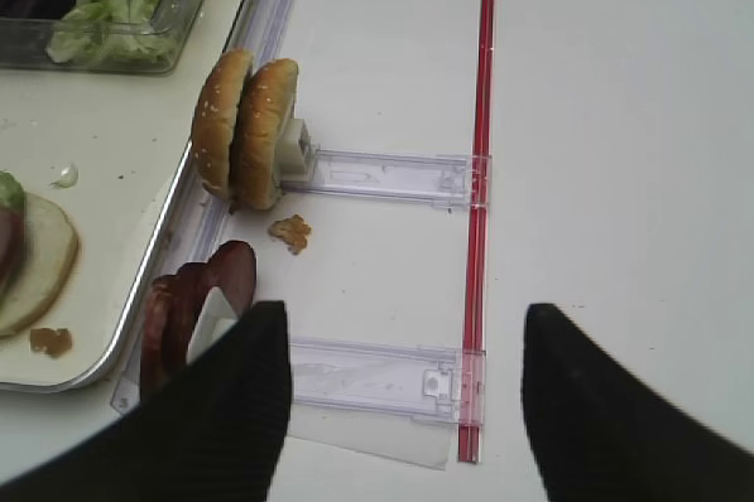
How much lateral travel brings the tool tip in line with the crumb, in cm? 6.7 cm to the left
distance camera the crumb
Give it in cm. 36.8 cm
